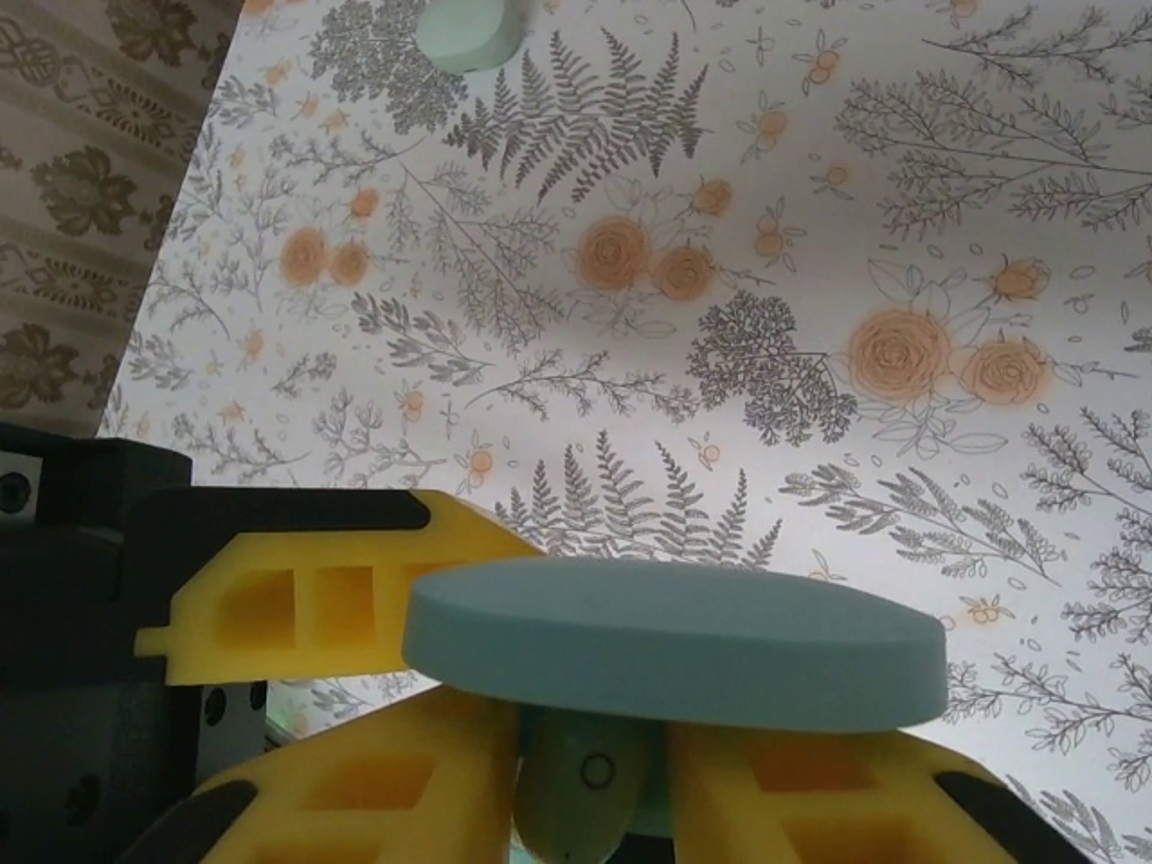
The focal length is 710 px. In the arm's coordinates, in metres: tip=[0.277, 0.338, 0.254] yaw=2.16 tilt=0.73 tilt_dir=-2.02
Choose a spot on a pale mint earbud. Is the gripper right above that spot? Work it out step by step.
Pale mint earbud: pixel (584, 774)
Going straight down, the gripper lands at: (590, 699)
Error right in the image ≈ 0.003 m
Error up in the image ≈ -0.007 m
Image right, in the arm's axes = (cos(yaw), sin(yaw)) = (cos(2.16), sin(2.16)) = (-0.556, 0.831)
Image up, in the arm's axes = (-sin(yaw), cos(yaw)) = (-0.831, -0.556)
Move = error right × image right + error up × image up = 0.003 × (-0.556, 0.831) + (-0.007) × (-0.831, -0.556) = (0.004, 0.006) m
Goal = tip + move = (0.277, 0.338) + (0.004, 0.006) = (0.281, 0.344) m
Distance to move = √(0.004² + 0.006²) = 0.007 m
Lined up (within 0.02 m)? 0.007 < 0.02, so yes
